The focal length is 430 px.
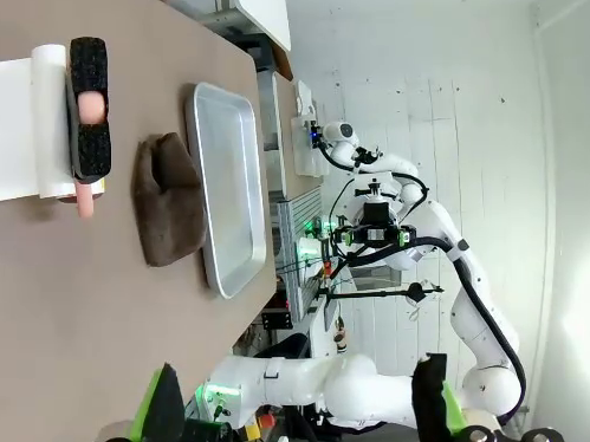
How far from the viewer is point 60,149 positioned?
0.260 m

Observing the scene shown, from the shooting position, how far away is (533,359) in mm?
3602

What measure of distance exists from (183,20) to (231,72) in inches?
8.43

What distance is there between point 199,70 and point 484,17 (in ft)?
11.413

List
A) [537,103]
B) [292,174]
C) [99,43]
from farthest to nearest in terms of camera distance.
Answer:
1. [537,103]
2. [292,174]
3. [99,43]

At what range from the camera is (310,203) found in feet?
8.180

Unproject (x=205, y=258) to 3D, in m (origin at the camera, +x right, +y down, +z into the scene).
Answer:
(-0.141, 0.058, 0.662)

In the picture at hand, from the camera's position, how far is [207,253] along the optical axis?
0.655m

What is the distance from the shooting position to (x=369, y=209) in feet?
2.747

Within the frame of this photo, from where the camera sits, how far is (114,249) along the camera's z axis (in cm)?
45.0

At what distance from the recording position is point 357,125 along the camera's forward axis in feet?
11.849

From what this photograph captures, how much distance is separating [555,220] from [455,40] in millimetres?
1801

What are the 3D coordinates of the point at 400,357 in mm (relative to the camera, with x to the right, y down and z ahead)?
(1011, 1283, 3849)

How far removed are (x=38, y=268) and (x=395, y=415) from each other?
0.768 metres

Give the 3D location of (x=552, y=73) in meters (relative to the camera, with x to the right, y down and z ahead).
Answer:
(2.236, -1.269, 3.088)

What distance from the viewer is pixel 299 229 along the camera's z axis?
7.089ft

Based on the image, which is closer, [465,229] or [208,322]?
[208,322]

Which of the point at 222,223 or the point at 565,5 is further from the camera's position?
the point at 565,5

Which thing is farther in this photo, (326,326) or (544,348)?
(544,348)

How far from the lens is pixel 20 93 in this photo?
0.821 feet

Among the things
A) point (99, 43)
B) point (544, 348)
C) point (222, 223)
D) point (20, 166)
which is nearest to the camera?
point (99, 43)

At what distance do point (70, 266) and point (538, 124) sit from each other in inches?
152.03

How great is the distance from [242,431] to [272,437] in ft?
0.752
